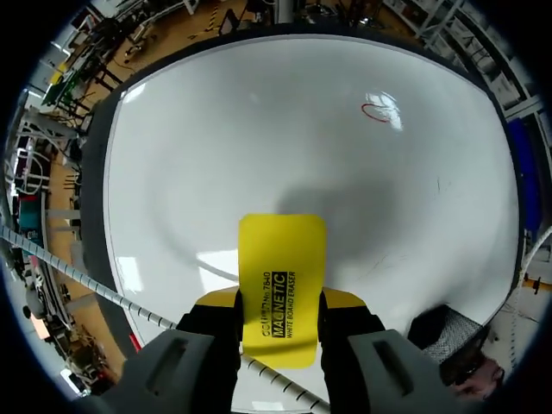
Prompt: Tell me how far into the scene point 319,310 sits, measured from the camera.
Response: 8.6 cm

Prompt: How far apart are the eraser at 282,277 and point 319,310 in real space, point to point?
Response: 2.8 cm

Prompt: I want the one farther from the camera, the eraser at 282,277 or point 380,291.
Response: point 380,291

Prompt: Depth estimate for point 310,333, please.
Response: 8.5 cm

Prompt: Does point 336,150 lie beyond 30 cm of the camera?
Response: no

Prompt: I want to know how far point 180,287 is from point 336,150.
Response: 21.6 cm

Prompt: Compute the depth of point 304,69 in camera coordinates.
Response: 16.5 cm

